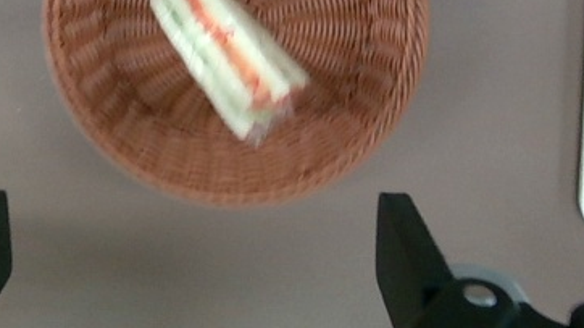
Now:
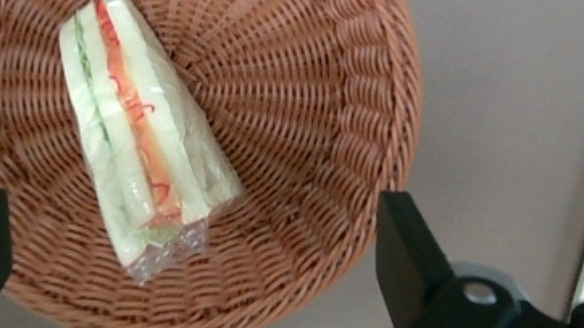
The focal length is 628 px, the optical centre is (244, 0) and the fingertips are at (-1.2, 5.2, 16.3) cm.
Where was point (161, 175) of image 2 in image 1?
[250, 75]
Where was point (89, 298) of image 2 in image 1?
[221, 182]
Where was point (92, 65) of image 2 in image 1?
[181, 16]
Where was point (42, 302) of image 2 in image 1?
[190, 193]
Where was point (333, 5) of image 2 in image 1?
out of view
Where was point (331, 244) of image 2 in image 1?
[384, 102]
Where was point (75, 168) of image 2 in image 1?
[185, 97]
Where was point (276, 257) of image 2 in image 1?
[348, 123]
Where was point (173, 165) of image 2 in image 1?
[257, 66]
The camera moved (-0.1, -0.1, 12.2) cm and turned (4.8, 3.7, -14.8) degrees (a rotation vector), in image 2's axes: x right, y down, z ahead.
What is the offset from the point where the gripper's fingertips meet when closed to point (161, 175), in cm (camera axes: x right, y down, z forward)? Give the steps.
Match in image 1: (250, 75)
Lens distortion: small
With the camera's turn undone = (250, 75) rotated by (-4.8, -3.7, 14.8) degrees = (183, 122)
Parallax in y = 122 − 175 = -53 px
Pixels from centre = 122 − 0 = 122 px
Depth = (focal length × move down − pixels from centre × move ahead) ÷ parallax = (628 × (-0.1) − 122 × 12.2) ÷ (-53) = (-62.8 − 1488.4) ÷ (-53) = -1551.2 ÷ (-53) = 29.3 cm
Right of the camera = (x − centre x) × depth ÷ focal length = (161 − 244) × 29.3 ÷ 628 = -3.9 cm
Down from the camera = (y − centre y) × depth ÷ focal length = (175 − 0) × 29.3 ÷ 628 = 8.2 cm
From the fingertips = (right, down, depth) − fingertips = (-3.9, 8.2, 29.3) − (-1.2, 5.2, 16.3) = (-2.7, 3.0, 13.0) cm
Between the fingers? no
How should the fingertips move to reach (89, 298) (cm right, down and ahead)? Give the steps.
Match in image 1: (221, 182)
Lens distortion: small
With the camera's turn undone = (221, 182) rotated by (-4.8, -3.7, 14.8) degrees = (125, 224)
Parallax in y = 224 − 298 = -74 px
Pixels from centre = 224 − 0 = 224 px
Depth = (focal length × move down − pixels from centre × move ahead) ÷ parallax = (628 × (-0.1) − 224 × 12.2) ÷ (-74) = (-62.8 − 2732.8) ÷ (-74) = -2795.6 ÷ (-74) = 37.8 cm
Right of the camera = (x − centre x) × depth ÷ focal length = (89 − 244) × 37.8 ÷ 628 = -9.3 cm
Down from the camera = (y − centre y) × depth ÷ focal length = (298 − 0) × 37.8 ÷ 628 = 17.9 cm
From the fingertips = (right, down, depth) − fingertips = (-9.3, 17.9, 37.8) − (-1.2, 5.2, 16.3) = (-8.1, 12.7, 21.5) cm
Between the fingers? no
